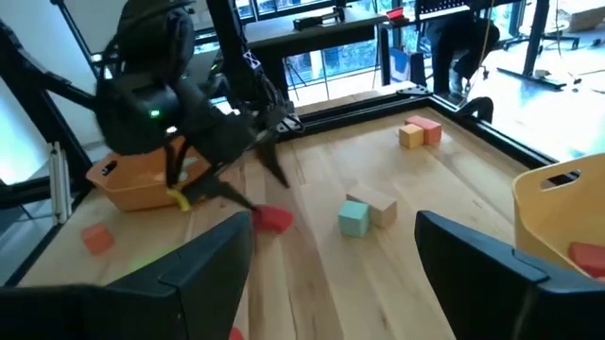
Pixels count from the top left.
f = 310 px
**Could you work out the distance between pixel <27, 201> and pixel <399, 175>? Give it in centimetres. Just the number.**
71.4

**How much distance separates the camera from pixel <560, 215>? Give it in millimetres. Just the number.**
323

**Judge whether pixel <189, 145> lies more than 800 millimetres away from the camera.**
no

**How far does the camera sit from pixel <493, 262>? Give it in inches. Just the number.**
2.7

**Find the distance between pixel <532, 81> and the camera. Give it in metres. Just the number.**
2.735

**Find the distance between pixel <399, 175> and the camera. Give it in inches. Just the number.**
18.6

